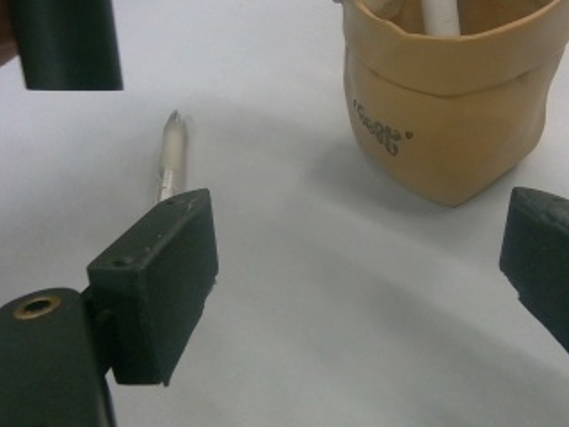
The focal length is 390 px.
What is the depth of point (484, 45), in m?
0.104
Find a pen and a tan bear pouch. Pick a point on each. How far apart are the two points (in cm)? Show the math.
Pen: at (173, 132), depth ≈ 21.8 cm
Tan bear pouch: at (447, 95), depth ≈ 11.7 cm
Offset in the image plane ≈ 12.5 cm
Depth offset = 21.8 - 11.7 = 10.1 cm
Total distance = √(offset in the image plane² + depth offset²) = √(12.5² + 10.1²) = 16.1 cm
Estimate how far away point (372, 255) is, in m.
0.157
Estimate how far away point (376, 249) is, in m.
0.158
